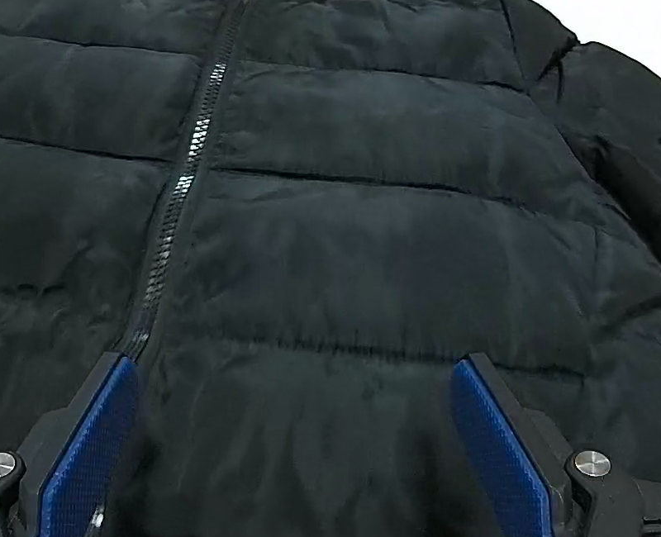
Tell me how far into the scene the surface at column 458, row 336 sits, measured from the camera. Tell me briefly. The range from the camera to the surface at column 458, row 336 is 6.7 inches.
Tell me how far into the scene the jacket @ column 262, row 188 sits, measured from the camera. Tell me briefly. The range from the camera to the jacket @ column 262, row 188 is 7.9 inches.
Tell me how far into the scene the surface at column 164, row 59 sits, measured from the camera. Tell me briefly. The range from the camera to the surface at column 164, row 59 is 9.1 inches.
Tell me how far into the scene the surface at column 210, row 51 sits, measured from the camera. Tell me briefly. The range from the camera to the surface at column 210, row 51 is 9.6 inches.
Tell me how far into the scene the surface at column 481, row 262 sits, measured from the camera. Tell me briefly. The range from the camera to the surface at column 481, row 262 is 7.4 inches.
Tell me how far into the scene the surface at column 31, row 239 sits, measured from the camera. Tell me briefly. The range from the camera to the surface at column 31, row 239 is 6.8 inches.
